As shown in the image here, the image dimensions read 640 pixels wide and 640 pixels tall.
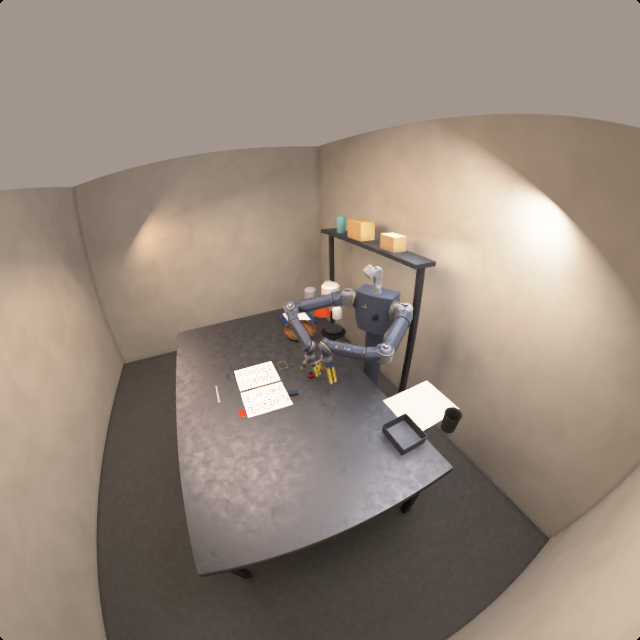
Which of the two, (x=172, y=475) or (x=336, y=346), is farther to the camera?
(x=172, y=475)

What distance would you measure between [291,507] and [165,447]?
1815 mm

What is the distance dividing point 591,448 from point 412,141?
260.3 cm

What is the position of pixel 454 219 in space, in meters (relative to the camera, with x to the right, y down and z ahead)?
(0.986, -0.737, 1.729)

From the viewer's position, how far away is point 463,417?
2.046 metres

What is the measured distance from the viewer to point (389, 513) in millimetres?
1679

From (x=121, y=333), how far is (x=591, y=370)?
16.342 feet

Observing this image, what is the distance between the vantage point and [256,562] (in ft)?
2.796

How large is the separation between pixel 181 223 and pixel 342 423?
10.022 ft

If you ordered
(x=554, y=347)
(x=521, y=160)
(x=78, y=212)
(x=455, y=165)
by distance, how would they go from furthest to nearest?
(x=78, y=212), (x=455, y=165), (x=554, y=347), (x=521, y=160)

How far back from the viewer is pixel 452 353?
2071 millimetres

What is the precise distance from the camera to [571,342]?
3.552 ft

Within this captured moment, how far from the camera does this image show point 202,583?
44.34 inches

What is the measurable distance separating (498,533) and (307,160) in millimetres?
4662

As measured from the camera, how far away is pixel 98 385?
7.903ft

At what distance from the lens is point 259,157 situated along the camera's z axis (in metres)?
3.074

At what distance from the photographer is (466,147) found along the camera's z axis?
1403mm

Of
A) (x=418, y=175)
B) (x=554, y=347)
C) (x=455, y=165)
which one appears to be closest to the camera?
(x=554, y=347)

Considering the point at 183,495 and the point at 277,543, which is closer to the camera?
the point at 277,543

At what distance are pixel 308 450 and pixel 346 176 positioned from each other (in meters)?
2.855

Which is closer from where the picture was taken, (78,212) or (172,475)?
(172,475)

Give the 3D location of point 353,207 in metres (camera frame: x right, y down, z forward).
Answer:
(0.386, -1.298, 2.932)

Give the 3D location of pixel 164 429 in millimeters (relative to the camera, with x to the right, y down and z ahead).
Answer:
(-1667, 1174, 2416)
